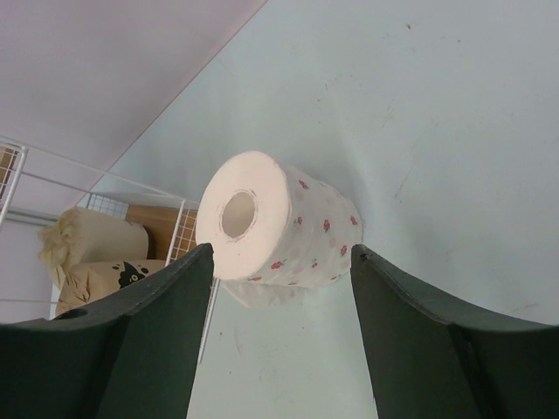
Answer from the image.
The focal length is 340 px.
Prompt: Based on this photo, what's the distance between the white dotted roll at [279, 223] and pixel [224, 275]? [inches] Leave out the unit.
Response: 2.5

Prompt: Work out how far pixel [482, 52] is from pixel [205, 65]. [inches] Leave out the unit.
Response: 18.0

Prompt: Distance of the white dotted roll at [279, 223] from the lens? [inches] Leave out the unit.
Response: 9.5

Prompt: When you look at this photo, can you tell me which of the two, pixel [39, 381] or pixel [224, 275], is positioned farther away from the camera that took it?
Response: pixel [224, 275]

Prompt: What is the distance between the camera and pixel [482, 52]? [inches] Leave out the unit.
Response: 11.6

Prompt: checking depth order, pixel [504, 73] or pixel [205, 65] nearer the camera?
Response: pixel [504, 73]

